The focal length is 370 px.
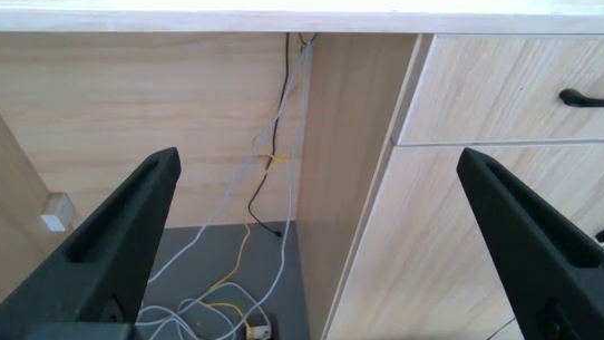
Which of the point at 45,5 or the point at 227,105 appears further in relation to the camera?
the point at 227,105

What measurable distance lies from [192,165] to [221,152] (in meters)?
0.102

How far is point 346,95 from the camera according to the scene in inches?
22.30

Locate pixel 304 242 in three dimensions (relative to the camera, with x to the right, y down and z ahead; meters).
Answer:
(0.007, 0.211, 1.048)

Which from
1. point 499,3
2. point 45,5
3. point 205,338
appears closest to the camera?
point 45,5

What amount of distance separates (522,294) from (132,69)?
2.917 feet

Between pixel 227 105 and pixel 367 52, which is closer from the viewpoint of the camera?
pixel 367 52

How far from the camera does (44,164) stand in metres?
0.989

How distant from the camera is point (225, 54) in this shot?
0.817 meters

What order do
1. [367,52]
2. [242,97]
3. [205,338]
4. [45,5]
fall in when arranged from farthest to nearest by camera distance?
[205,338] > [242,97] > [367,52] > [45,5]

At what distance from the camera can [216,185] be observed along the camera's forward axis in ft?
3.644

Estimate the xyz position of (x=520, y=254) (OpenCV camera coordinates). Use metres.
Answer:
(0.058, 0.022, 0.097)

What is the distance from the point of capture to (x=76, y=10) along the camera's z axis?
0.270m

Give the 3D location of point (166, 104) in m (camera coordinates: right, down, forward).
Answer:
(-0.334, -0.160, 0.894)

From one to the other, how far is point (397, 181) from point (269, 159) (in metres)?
0.633

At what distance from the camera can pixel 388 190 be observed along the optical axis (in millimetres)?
472

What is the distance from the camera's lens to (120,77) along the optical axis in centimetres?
83.2

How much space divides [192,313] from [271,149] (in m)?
0.528

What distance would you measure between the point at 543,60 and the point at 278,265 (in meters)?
0.947

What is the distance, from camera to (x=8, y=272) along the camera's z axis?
0.880 meters

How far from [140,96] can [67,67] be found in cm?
16.1

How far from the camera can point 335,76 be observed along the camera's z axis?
2.039ft

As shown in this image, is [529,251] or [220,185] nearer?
[529,251]
